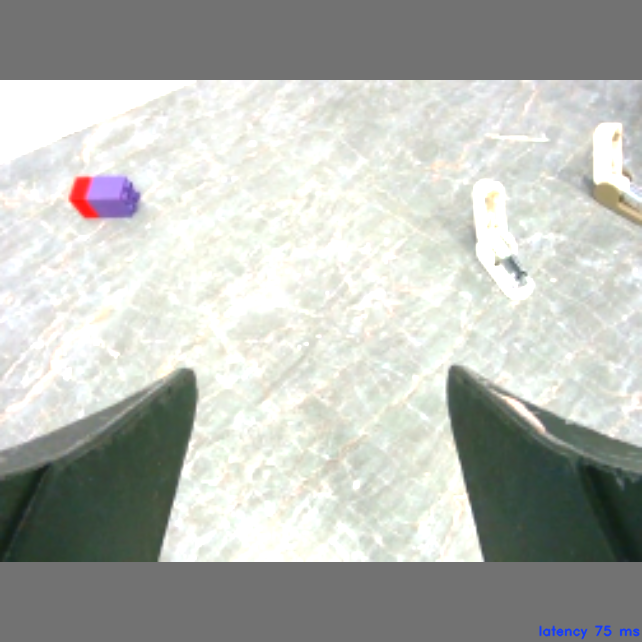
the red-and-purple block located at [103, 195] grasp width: 4.5 centimetres
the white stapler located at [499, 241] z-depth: 41.2 centimetres
